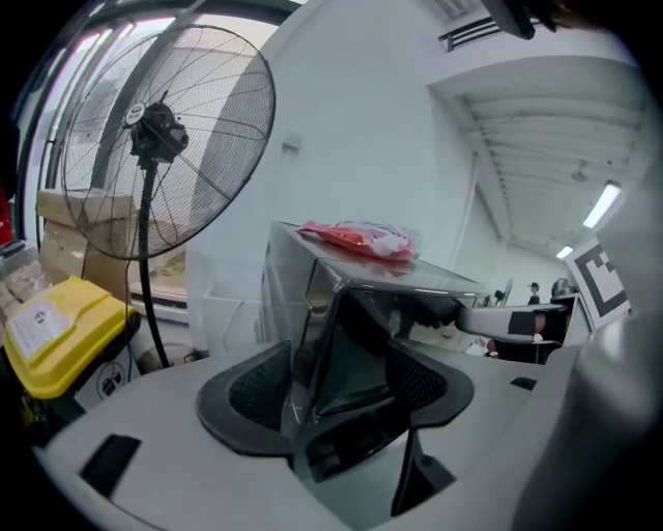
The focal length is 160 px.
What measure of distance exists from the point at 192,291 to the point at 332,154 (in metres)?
1.010

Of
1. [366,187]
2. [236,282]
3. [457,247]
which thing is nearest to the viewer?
[236,282]

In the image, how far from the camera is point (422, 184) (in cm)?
108.7

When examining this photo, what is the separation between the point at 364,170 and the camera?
83.7 cm

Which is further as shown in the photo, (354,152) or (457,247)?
(457,247)

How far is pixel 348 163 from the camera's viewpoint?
784 millimetres

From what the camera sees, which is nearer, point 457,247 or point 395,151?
point 395,151

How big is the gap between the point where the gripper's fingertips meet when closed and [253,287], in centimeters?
79.1

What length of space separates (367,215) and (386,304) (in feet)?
3.073

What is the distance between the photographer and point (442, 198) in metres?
1.274

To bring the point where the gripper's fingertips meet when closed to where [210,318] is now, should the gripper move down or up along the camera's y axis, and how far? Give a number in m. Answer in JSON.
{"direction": "down", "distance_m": 0.171}

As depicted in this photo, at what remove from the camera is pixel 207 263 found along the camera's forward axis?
626 millimetres

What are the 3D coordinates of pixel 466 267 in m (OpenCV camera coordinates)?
(2.258, 0.037, 2.257)

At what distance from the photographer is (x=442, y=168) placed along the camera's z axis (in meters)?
1.156

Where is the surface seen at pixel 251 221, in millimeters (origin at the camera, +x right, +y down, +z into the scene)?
(-395, -203, 667)

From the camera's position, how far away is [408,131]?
87.5 centimetres

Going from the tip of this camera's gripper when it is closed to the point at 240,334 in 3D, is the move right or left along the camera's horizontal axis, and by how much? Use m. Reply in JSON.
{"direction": "left", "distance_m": 0.432}

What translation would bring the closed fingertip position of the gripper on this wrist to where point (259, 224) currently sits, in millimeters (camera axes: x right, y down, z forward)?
(-370, -245, 580)

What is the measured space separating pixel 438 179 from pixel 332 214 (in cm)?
111.9

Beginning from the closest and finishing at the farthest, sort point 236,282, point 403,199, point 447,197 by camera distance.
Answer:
point 236,282
point 403,199
point 447,197

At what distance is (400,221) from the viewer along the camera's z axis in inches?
43.01

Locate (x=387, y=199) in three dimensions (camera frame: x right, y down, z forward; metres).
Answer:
(0.348, -0.438, 0.980)

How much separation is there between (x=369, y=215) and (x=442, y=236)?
104.3 cm

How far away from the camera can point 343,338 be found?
0.079 meters

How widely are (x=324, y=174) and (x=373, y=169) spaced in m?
0.329

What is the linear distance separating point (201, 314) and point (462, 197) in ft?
8.407

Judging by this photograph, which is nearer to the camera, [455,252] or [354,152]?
[354,152]
